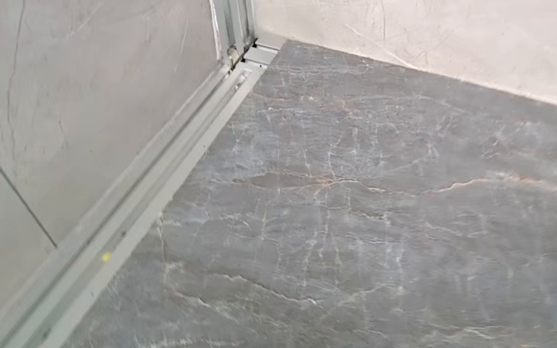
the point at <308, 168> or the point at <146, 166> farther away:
The point at <146, 166>.
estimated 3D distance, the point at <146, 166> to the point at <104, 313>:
0.161m.
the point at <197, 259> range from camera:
0.299m.
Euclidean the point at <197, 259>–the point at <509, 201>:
0.241m.
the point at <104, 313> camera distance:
0.277m.
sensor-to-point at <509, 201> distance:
0.316m.
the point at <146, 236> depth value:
0.316m.
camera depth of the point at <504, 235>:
0.294m.
